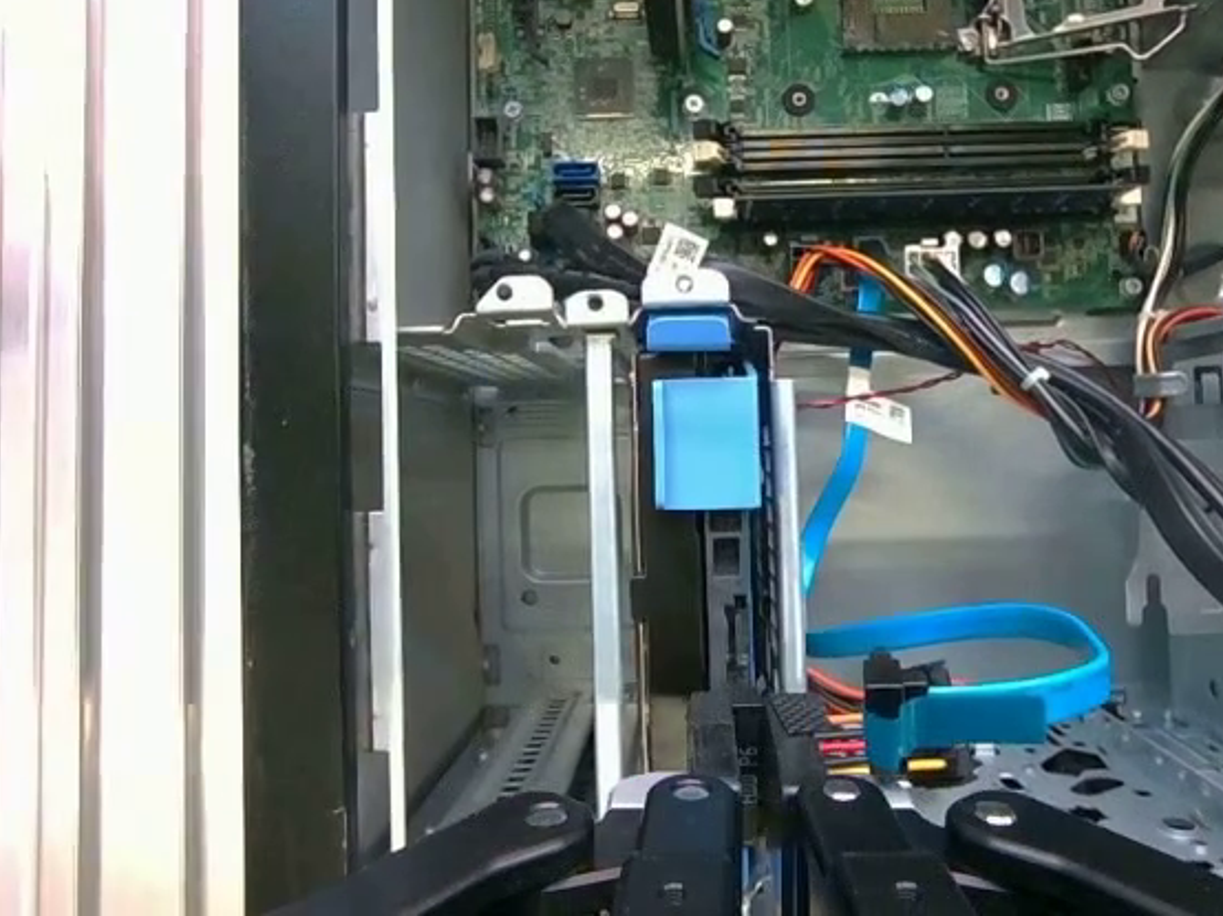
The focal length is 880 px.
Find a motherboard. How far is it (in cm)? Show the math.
Pixel: (731, 45)
Edge pixels: (477, 87), (1133, 87)
Size in the image = 1133 − 477 = 656 px
Physical size ≈ 24.1 cm
Depth = focal length × physical size / size in the image = 880 × 24.1 / 656 = 32.3 cm
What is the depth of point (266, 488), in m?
0.157
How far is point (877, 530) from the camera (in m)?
0.332
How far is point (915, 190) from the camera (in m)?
0.290
